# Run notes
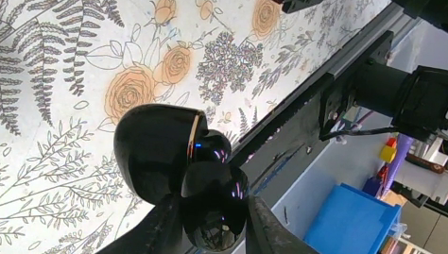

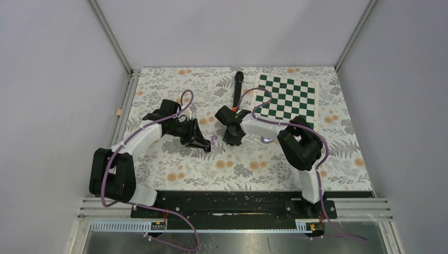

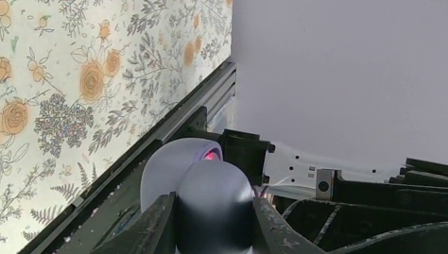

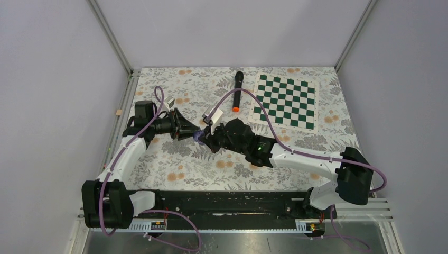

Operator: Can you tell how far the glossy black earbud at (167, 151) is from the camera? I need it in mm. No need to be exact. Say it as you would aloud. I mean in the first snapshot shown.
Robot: One hundred twenty-eight millimetres.
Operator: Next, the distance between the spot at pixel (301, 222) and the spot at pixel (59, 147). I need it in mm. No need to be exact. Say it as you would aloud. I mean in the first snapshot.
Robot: Four hundred ninety-eight millimetres.
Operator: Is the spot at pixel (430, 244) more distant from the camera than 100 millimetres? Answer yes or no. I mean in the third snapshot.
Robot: Yes.
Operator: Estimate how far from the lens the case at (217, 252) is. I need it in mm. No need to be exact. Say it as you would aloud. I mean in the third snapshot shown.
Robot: One hundred thirty-four millimetres.
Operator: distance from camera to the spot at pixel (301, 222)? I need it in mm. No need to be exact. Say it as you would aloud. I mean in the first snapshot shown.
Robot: Six hundred fifty millimetres.
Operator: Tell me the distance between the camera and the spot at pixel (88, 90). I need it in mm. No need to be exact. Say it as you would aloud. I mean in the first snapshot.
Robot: Two hundred twenty-seven millimetres.
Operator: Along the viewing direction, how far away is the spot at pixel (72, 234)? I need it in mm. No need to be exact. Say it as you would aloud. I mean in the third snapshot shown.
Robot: Four hundred fourteen millimetres.
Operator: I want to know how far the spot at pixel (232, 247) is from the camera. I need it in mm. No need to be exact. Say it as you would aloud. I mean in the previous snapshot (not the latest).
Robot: One hundred thirty-five millimetres.
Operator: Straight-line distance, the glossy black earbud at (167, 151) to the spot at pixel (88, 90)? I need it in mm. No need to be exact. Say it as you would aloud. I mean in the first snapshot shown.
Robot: One hundred eighteen millimetres.
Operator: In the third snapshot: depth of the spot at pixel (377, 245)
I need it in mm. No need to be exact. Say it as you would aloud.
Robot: One hundred eighty-one millimetres.
